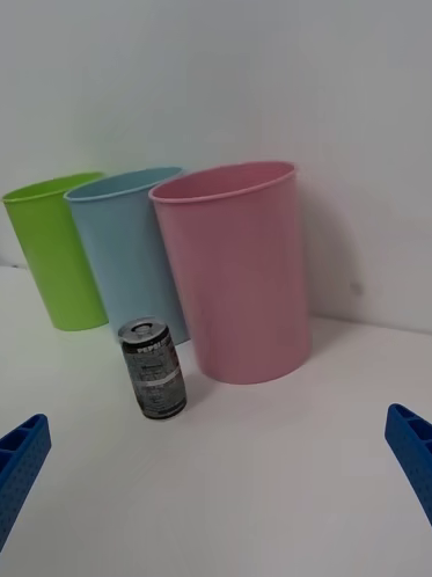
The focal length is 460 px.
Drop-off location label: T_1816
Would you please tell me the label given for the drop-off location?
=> T_1816
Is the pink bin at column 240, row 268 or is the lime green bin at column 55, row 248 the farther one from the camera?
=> The lime green bin
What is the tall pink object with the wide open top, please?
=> It is a pink bin.
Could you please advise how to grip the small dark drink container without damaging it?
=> Grip it gently around its sides, since its thin metal wall could dent.
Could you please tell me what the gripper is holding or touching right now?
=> The gripper is not holding or touching anything; its blue fingers are open and empty.
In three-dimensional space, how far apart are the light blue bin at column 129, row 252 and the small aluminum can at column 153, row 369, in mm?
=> Around 172 millimeters
